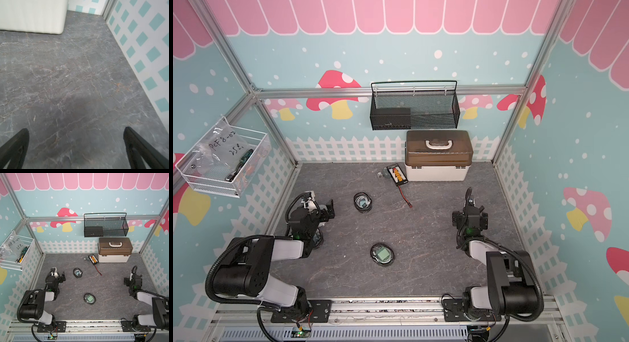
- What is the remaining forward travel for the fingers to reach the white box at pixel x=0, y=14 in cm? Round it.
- ~17 cm
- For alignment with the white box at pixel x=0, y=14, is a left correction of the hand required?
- yes
